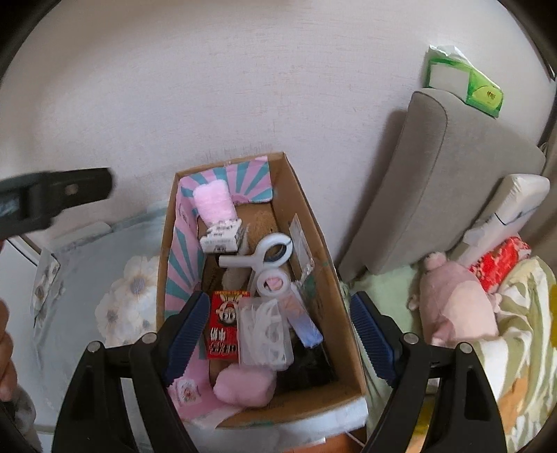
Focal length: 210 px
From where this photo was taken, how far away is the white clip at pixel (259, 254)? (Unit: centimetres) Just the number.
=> 25.4
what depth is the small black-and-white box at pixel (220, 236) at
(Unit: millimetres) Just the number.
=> 263
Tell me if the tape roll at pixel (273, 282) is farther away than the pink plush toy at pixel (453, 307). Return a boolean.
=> False
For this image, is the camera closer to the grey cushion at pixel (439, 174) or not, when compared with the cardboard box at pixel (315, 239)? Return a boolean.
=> False
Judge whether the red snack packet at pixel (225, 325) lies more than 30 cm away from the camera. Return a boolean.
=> False
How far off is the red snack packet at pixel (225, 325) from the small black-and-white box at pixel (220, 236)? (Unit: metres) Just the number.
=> 0.109
